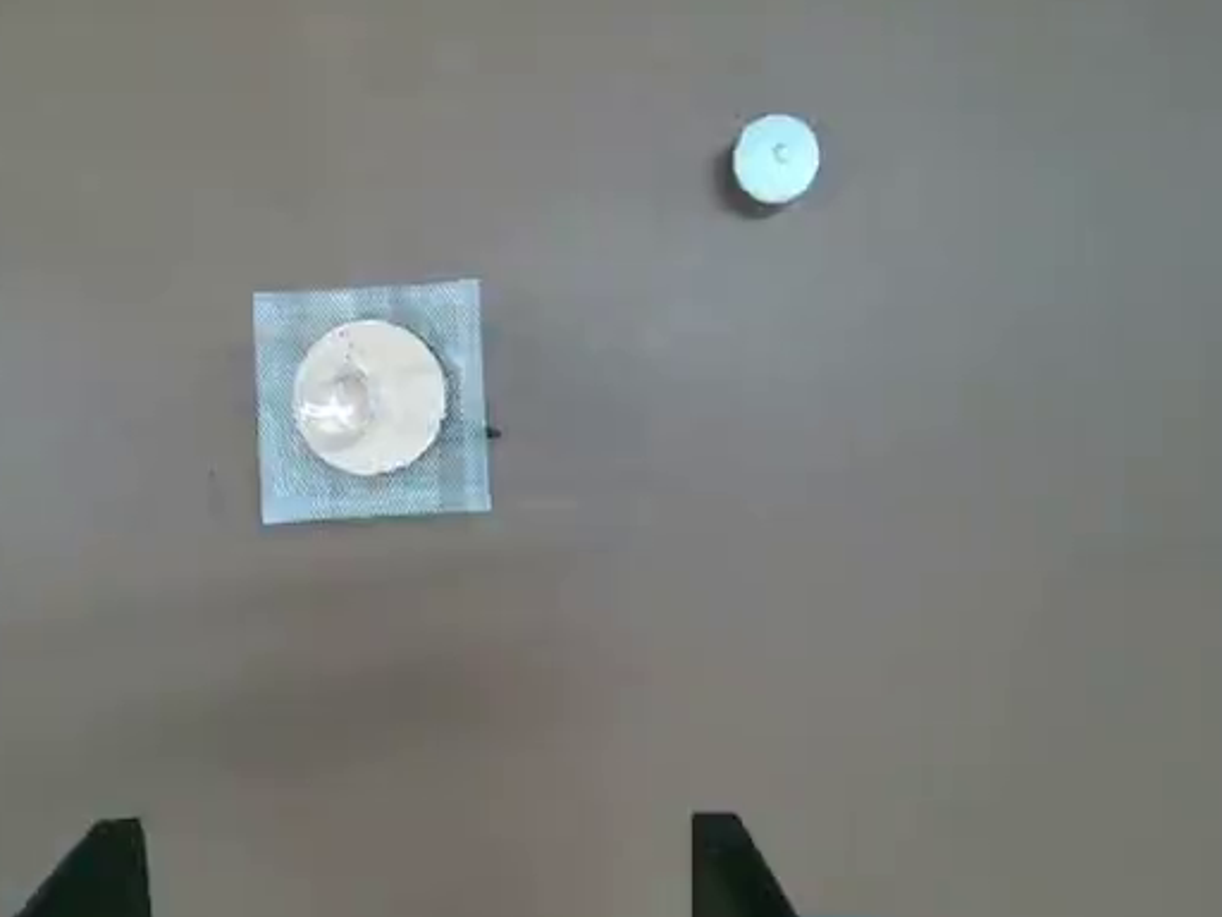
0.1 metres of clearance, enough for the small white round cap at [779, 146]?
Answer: Yes.
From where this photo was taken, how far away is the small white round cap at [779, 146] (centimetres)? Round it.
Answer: 57 centimetres.
